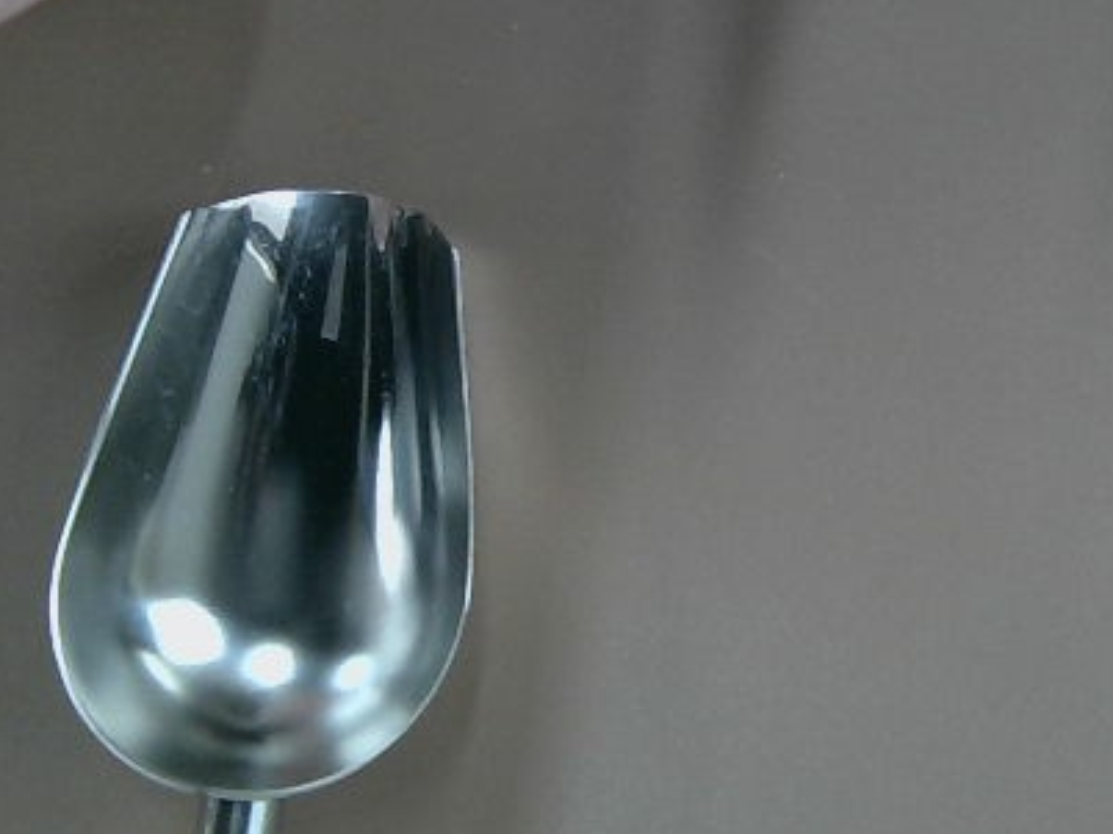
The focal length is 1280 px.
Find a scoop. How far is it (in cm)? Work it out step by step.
Position in the image: (261, 558)
Edges: (60, 547), (444, 675)
Apparent span = sqrt((444 - 60)**2 + (675 - 547)**2) = 405 px
Actual span ~ 9.6 cm
Distance from the camera = focal length * actual span / apparent span = 1280 * 9.6 / 405 = 30.3 cm
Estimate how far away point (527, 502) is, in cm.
33.4
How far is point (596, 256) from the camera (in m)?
0.333
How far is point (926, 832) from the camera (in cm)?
33.7
